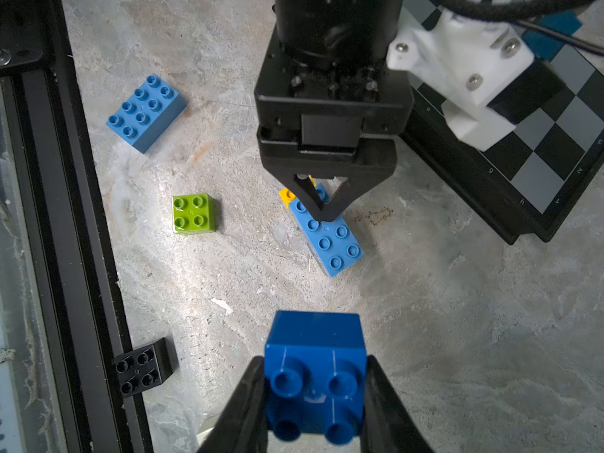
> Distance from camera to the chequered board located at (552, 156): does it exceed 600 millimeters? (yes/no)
No.
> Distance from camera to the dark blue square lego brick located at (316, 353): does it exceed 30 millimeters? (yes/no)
Yes.
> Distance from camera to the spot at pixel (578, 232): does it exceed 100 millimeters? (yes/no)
Yes.
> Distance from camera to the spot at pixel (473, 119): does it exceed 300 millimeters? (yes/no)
No.
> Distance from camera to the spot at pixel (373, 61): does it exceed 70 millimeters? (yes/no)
Yes.
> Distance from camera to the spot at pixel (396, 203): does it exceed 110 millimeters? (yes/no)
Yes.
